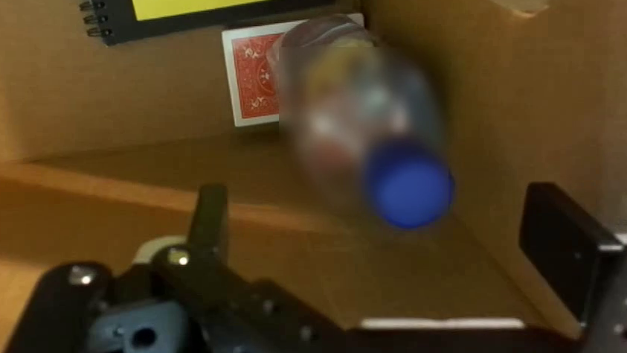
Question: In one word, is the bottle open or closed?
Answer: Closed

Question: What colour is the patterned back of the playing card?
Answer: Red and white

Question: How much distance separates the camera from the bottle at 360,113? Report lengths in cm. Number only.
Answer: 22.8

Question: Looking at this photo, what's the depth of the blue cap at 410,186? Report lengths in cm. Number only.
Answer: 19.3

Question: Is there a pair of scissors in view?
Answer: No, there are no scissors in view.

